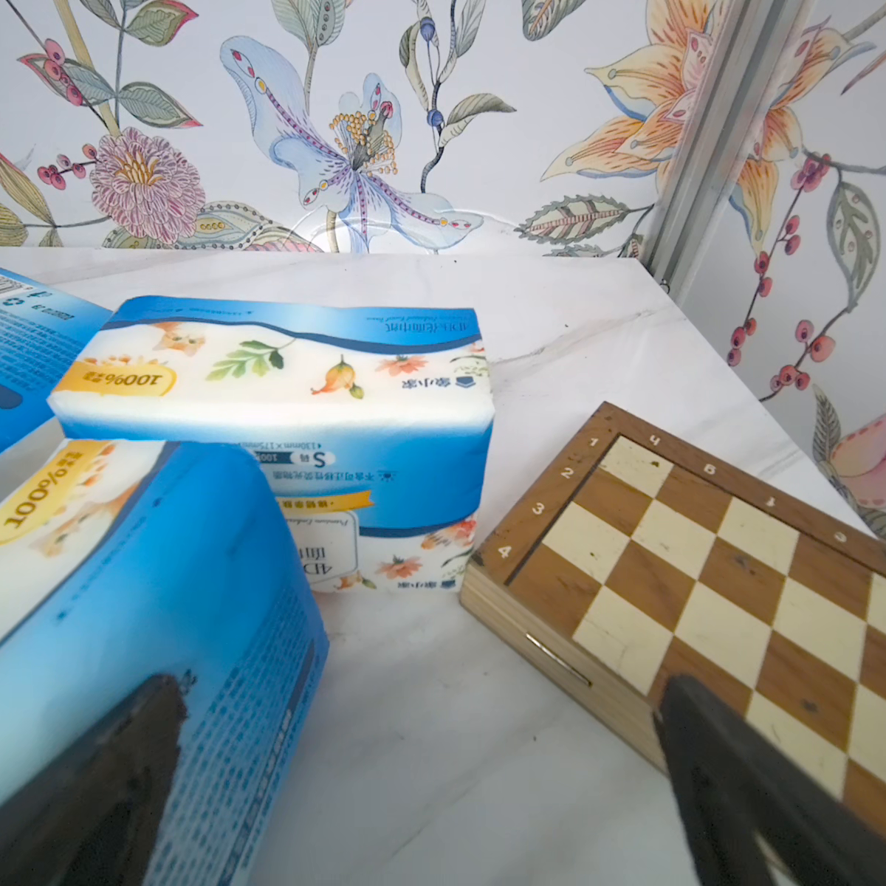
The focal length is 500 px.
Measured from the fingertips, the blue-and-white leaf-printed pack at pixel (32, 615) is 2.7 inches away.
